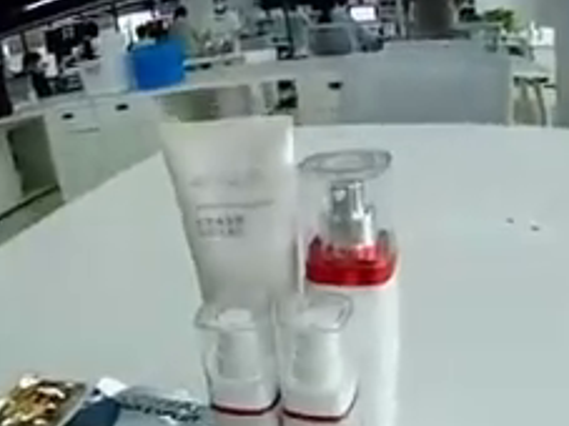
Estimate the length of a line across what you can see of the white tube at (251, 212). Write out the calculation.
Real size ≈ 5.0 cm
Opposite edges: (184, 217), (294, 209)
Apparent size = √((294 − 184)² + (217 − 209)²) = 110 px
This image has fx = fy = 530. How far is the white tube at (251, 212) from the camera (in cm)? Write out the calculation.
Distance = focal length × real size / apparent size = 530 × 5.0 / 110 = 24.1 cm
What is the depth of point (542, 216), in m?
0.514
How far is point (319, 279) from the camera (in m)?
0.217
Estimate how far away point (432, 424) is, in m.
0.288
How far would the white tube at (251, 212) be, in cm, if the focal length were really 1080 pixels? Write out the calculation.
Distance = focal length × real size / apparent size = 1080 × 5.0 / 110 = 49.1 cm
